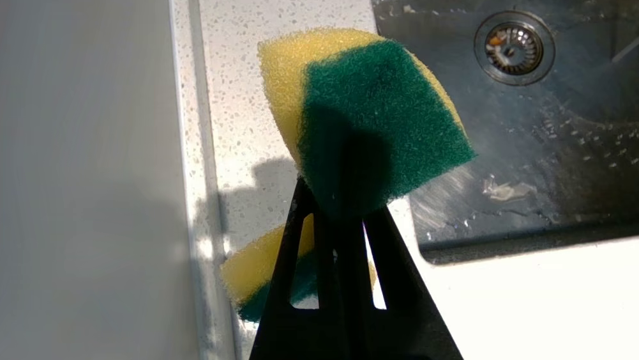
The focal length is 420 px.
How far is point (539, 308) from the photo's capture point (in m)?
0.329

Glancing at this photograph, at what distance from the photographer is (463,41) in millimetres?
637

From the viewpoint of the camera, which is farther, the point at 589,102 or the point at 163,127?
the point at 589,102

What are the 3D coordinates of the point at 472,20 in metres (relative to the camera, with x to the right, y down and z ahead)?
(0.231, -0.242, 0.647)

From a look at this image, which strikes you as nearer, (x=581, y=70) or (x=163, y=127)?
(x=163, y=127)

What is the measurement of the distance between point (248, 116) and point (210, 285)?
14.7cm

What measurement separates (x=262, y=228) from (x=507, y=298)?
0.203 metres

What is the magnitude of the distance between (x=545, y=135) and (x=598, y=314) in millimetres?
341

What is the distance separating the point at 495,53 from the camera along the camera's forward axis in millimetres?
638

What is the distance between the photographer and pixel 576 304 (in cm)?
33.1

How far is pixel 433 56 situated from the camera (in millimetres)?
625

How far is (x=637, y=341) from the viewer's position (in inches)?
12.90

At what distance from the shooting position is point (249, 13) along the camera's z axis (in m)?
0.369

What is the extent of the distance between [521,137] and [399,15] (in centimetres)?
25.1

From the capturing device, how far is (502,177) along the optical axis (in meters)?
0.586

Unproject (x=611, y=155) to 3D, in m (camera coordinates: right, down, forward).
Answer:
(0.414, -0.034, 0.603)

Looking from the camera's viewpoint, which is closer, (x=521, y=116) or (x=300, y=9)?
(x=300, y=9)
